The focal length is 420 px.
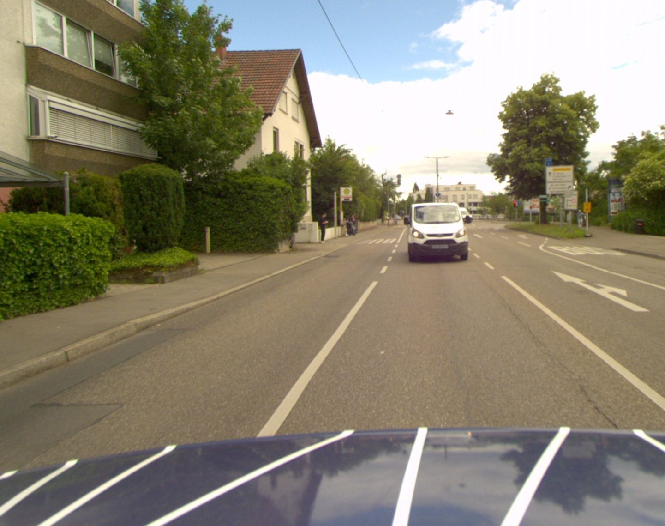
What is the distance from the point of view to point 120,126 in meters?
16.8

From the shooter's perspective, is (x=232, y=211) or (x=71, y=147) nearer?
(x=71, y=147)

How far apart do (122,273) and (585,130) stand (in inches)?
1454

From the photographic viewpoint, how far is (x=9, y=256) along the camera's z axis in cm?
748

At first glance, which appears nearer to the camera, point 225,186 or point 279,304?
point 279,304

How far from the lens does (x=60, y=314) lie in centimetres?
831

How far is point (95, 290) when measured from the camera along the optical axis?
907cm

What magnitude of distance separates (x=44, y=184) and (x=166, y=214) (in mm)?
2794

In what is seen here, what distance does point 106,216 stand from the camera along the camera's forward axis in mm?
13041

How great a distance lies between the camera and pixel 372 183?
47377 mm

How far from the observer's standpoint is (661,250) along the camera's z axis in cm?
1560

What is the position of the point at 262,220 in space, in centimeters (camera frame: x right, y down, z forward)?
(-262, -181, 1819)

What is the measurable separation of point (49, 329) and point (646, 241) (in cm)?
2503

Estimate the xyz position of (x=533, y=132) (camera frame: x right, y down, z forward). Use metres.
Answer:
(18.64, -11.96, 34.93)

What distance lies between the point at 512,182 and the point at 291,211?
103ft

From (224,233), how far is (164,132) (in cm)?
443

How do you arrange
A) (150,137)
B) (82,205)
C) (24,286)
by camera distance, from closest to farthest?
(24,286), (82,205), (150,137)

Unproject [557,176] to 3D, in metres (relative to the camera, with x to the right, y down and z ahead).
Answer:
(17.20, -6.47, 28.64)

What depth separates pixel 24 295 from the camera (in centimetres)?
787

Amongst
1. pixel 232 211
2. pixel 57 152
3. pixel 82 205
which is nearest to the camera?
pixel 82 205

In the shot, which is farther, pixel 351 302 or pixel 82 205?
pixel 82 205

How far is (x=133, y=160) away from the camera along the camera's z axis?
58.6 feet

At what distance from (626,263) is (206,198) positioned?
17.0 meters
